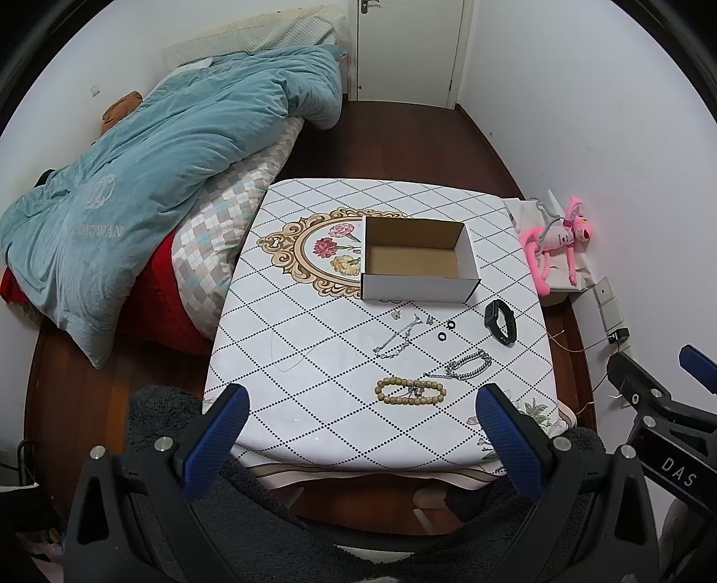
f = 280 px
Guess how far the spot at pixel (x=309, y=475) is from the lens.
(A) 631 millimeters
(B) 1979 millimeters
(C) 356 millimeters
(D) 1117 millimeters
C
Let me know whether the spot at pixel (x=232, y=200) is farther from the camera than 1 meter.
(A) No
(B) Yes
A
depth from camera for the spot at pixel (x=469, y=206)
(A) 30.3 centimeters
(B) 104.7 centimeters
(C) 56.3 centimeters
C
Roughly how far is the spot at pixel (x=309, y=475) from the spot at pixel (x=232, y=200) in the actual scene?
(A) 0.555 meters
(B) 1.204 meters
A
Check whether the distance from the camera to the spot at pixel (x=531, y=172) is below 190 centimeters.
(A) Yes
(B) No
A
